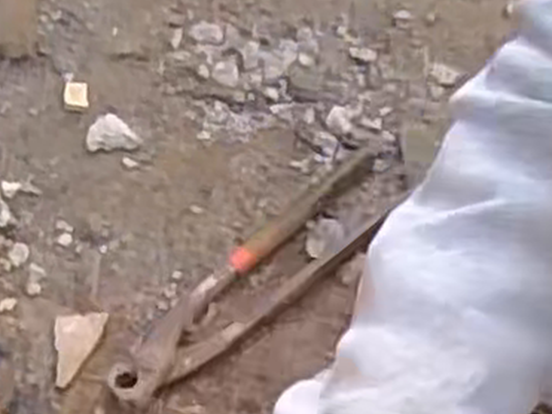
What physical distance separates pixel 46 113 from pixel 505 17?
293 millimetres

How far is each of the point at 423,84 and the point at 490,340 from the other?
1.170ft

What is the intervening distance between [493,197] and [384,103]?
0.318 metres

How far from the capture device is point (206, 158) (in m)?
0.651

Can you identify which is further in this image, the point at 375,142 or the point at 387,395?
the point at 375,142

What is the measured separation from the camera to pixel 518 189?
0.352 m

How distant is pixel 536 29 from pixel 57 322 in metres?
0.325

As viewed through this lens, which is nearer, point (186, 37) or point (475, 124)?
point (475, 124)

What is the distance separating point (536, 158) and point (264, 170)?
30.7 cm

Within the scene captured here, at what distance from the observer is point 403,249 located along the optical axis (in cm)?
35.7

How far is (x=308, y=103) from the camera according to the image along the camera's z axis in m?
0.667

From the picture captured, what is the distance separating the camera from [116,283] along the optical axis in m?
0.610

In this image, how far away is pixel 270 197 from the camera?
64.0cm

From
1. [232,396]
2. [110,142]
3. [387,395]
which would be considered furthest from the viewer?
[110,142]

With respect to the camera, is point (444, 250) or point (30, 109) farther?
point (30, 109)

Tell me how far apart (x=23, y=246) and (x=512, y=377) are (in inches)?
13.80

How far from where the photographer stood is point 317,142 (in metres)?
0.658

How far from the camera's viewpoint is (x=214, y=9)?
68.6 centimetres

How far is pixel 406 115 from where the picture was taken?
666mm

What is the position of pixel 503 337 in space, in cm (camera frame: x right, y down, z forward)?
(7.0, 4.0, 34.2)

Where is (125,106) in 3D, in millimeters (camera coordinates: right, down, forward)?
(-93, -63, 661)

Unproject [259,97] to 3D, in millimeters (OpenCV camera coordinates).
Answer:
(-11, -68, 668)

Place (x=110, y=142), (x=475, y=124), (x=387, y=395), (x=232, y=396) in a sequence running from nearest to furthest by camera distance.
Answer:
1. (x=387, y=395)
2. (x=475, y=124)
3. (x=232, y=396)
4. (x=110, y=142)
